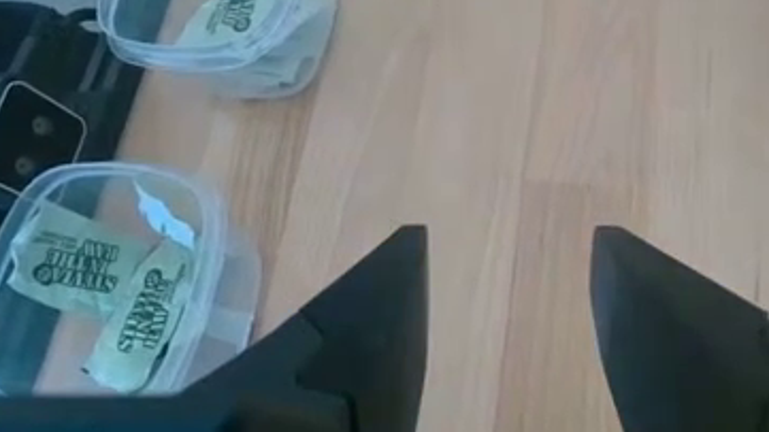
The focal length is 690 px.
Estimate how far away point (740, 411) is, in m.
0.06
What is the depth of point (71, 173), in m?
0.24
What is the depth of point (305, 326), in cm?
7.2
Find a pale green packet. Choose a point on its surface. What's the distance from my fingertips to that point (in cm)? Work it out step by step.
Where the fingertips would meet: at (508, 277), depth ≈ 10.9 cm
Pale green packet: at (73, 256), depth ≈ 24.7 cm
Forward = object depth - fingertip depth = 24.7 - 10.9 = 13.8 cm
Right of the fingertips ≈ -14.3 cm
Down from the fingertips ≈ 1.7 cm
Straight-line distance = sqrt(forward^2 + right^2 + down^2) = sqrt(13.8^2 + (-14.3)^2 + 1.7^2) = 19.9 cm
